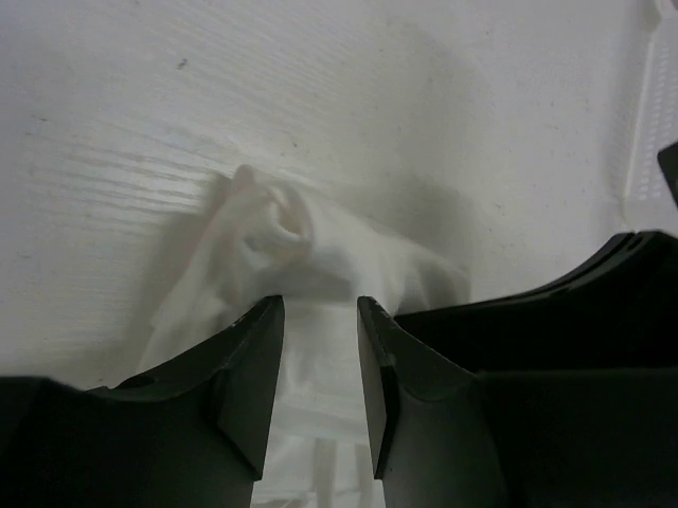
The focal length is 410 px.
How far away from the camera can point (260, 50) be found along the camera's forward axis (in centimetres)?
17.2

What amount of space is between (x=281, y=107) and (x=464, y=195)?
0.139m

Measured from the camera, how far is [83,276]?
0.133 meters

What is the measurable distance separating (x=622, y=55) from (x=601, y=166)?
14.0 cm

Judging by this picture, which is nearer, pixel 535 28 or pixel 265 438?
pixel 265 438

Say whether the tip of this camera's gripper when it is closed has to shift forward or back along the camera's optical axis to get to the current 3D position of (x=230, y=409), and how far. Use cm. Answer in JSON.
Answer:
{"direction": "back", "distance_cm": 6.8}

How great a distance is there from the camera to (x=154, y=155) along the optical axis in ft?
0.480

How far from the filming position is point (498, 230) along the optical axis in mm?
291

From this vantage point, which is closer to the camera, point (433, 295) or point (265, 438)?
point (265, 438)

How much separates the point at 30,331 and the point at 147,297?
35 mm

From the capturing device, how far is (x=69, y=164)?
0.428ft

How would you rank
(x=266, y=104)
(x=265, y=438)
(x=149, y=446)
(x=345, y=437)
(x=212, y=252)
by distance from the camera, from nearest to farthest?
(x=149, y=446) → (x=265, y=438) → (x=212, y=252) → (x=266, y=104) → (x=345, y=437)

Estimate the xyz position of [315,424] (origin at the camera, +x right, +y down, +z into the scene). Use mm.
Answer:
(-7, 75, 187)

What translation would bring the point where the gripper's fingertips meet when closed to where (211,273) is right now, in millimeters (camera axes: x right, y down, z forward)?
(-40, -12, 4)

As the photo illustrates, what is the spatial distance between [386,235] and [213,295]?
97 mm

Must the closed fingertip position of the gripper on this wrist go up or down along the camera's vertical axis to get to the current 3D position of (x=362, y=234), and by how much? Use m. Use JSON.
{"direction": "up", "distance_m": 0.029}

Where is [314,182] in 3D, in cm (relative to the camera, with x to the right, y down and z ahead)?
(-0.8, -3.6, 19.0)

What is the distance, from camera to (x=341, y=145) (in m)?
0.200

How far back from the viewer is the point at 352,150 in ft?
0.671

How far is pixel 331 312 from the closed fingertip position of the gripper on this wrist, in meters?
0.042

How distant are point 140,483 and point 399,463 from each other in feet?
0.118

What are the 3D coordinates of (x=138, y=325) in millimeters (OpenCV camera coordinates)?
(-68, 23, 144)

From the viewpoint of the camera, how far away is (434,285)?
9.24 inches

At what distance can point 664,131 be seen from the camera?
434mm

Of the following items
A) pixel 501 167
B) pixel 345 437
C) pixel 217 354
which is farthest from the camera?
pixel 501 167

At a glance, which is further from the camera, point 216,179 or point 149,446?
point 216,179
